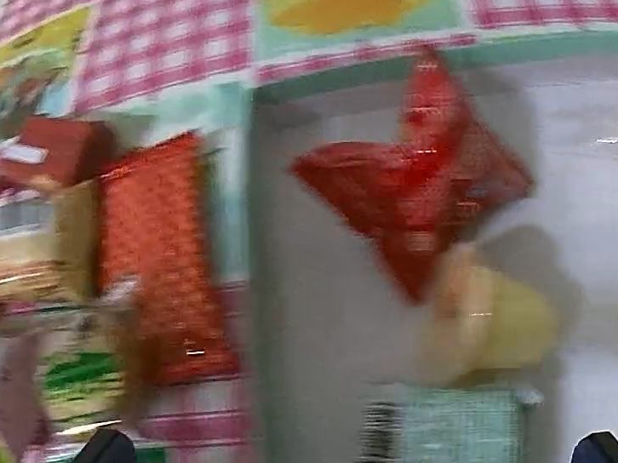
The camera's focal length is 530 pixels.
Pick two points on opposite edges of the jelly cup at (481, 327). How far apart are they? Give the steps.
True span ≈ 4.2 cm
Edges: (443, 385), (513, 280)
Span in the image = √((513 − 443)² + (385 − 280)²) = 126 px
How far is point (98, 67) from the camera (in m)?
0.29
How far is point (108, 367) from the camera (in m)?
0.19
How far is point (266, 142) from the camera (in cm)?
23.3
